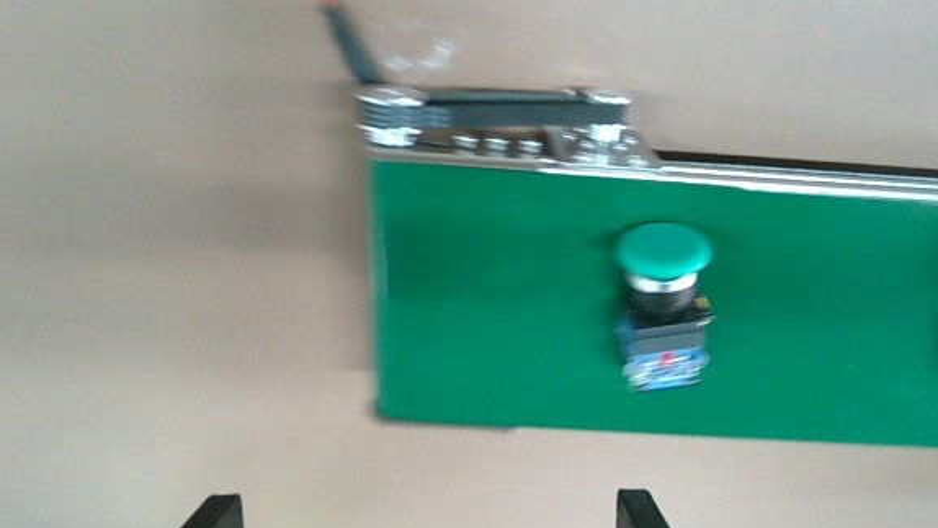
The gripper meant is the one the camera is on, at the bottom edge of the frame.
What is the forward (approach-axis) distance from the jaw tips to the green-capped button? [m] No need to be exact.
0.13 m
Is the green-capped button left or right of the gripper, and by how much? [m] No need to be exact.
Right: 0.09 m
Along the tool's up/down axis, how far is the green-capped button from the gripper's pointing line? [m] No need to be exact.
Up: 0.06 m
